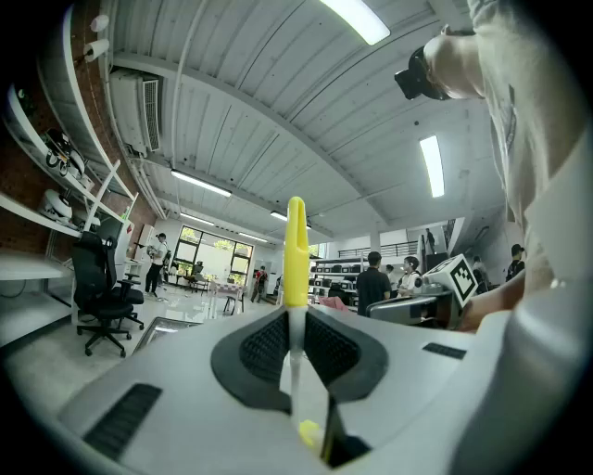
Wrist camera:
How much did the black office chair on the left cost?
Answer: The photo doesn't show what the chair cost, so I can't tell.
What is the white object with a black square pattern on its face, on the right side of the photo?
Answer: It looks like a block or box bearing a printed black-and-white fiducial marker.
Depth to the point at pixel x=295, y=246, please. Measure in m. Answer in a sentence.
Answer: The point at pixel x=295, y=246 lies at roughly 0.11 m from the camera.
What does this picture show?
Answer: A fisheye view from a gripper shows an upright yellow-ended object between its dark jaws, in a bright workshop-like room with several people, shelves and office chairs.
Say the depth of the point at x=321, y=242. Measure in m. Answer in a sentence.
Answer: The range from the camera to the point at x=321, y=242 is 5.15 m.
